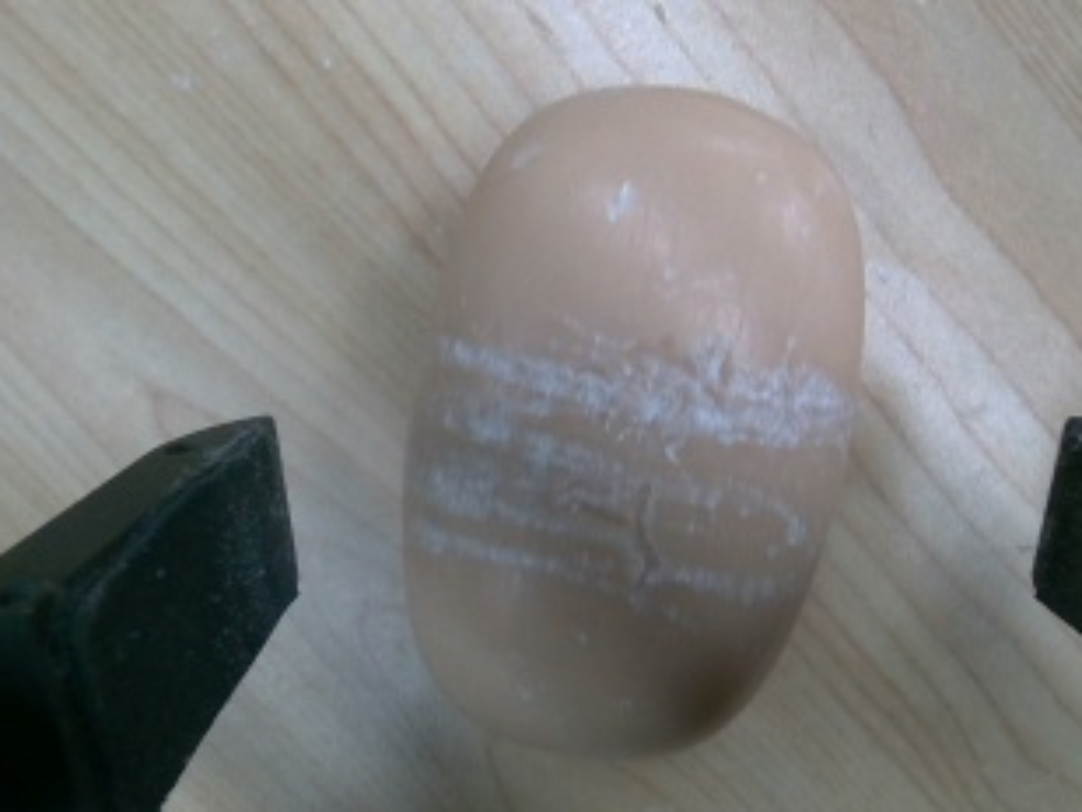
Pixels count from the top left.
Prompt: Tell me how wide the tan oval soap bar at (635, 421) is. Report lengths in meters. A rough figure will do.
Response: 0.05 m

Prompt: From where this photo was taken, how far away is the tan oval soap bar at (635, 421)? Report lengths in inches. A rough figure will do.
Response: 3 in

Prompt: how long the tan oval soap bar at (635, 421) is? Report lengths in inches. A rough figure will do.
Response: 3 in

